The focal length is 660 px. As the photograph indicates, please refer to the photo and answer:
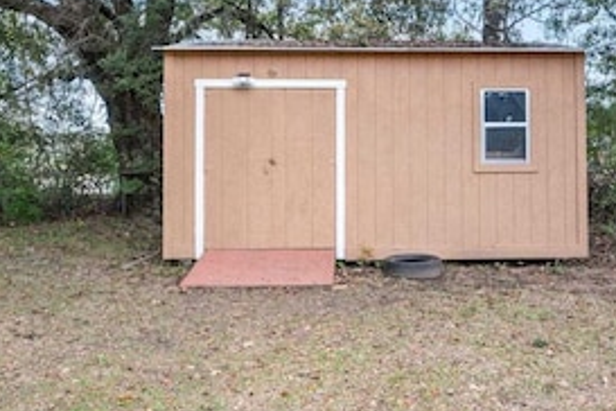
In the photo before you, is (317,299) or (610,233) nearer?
(317,299)

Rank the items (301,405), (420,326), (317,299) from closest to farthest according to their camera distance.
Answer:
(301,405) → (420,326) → (317,299)

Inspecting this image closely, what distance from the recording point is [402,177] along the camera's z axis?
6797mm

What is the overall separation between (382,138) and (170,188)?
225 cm

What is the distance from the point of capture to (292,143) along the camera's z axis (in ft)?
22.4

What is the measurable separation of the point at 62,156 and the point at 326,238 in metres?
5.13

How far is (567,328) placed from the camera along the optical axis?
444 centimetres

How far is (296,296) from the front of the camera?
218 inches

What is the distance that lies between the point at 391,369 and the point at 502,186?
3.63 meters

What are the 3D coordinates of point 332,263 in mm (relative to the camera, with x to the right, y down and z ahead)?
(264, 553, 6393)

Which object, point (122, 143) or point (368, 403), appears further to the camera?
point (122, 143)

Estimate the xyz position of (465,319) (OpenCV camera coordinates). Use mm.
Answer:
(1165, 826, 4730)

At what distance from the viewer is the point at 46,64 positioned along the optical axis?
10.1m

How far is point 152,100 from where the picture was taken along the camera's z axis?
30.1 ft

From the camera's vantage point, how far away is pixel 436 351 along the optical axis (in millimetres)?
3998

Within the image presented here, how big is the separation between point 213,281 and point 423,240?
227 centimetres

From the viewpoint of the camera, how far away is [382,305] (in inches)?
204

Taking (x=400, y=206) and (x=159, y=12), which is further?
(x=159, y=12)

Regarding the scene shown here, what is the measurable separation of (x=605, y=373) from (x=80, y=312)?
367 centimetres

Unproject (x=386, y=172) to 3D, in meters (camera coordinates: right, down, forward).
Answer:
(0.85, -0.35, 6.81)

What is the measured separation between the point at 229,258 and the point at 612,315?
3581 millimetres

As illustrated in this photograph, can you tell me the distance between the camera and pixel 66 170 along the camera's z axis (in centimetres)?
1017

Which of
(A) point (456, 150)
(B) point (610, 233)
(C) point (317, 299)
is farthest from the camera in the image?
(B) point (610, 233)
